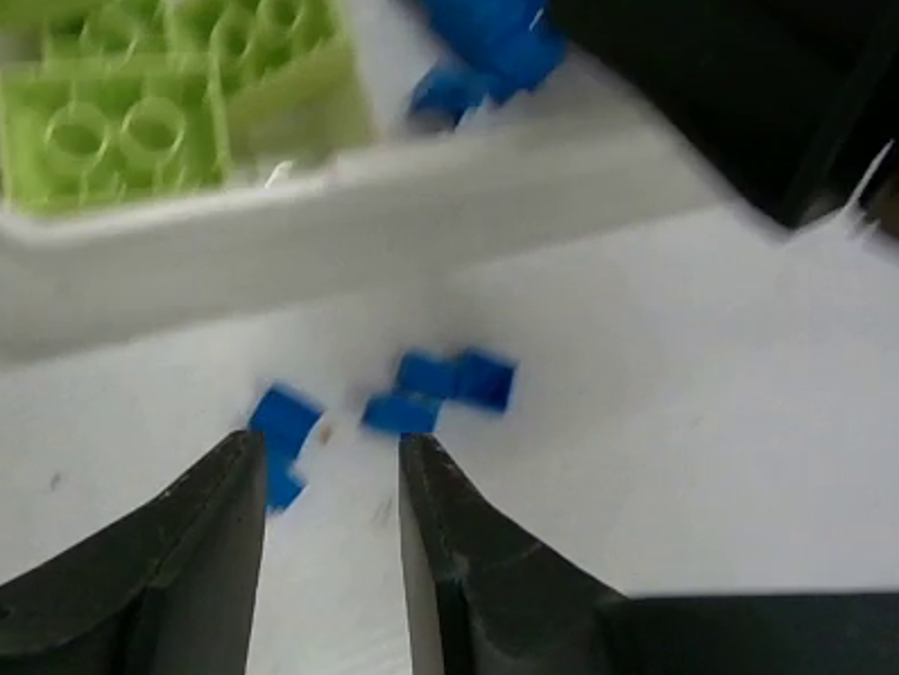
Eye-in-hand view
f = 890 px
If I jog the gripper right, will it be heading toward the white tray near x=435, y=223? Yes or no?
yes
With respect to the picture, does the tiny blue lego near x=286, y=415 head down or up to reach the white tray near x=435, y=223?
up
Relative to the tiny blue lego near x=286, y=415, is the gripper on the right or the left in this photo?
right
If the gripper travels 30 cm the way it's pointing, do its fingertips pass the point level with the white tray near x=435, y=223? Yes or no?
yes
